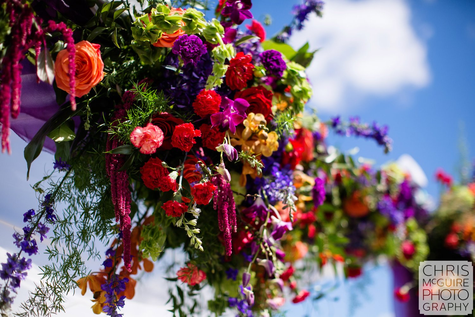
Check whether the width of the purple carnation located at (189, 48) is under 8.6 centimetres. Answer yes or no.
yes
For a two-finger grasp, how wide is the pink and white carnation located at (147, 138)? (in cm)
5.2 centimetres
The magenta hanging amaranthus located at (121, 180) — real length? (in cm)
28.1 centimetres
